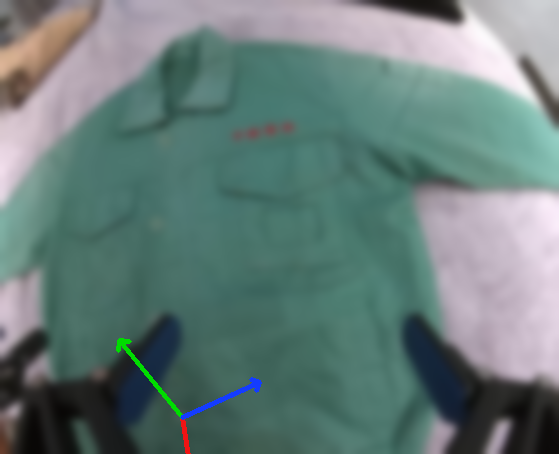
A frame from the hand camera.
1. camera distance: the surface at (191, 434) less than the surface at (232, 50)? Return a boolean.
True
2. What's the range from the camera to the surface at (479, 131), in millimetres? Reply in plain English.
That's 217 mm.
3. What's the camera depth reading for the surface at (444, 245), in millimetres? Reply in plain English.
The surface at (444, 245) sits about 204 mm away.
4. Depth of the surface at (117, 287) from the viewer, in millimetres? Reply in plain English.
226 mm, roughly.
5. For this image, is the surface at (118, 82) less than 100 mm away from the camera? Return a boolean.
False
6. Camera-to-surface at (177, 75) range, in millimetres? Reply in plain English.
About 285 mm.
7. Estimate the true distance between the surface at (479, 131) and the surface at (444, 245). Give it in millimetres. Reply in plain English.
Approximately 147 mm.
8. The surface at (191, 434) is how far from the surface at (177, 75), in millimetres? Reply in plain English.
I get 409 mm.
